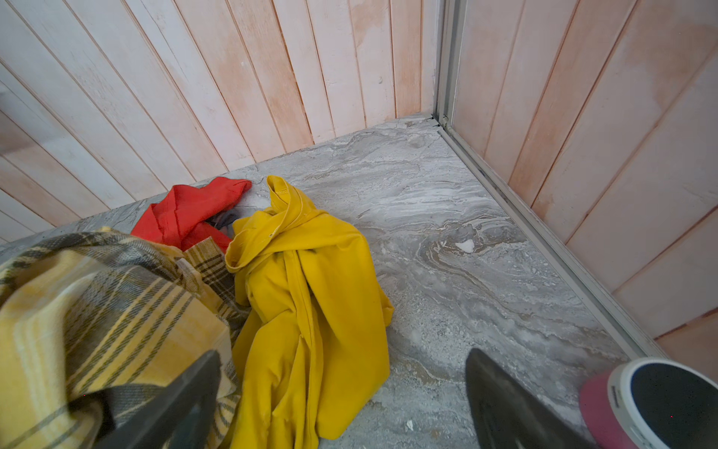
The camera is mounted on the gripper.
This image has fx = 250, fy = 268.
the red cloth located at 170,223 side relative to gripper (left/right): left
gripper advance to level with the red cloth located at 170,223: 0.257m
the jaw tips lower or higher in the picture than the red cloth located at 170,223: lower
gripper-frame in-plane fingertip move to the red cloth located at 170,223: left 0.238m and down 0.077m
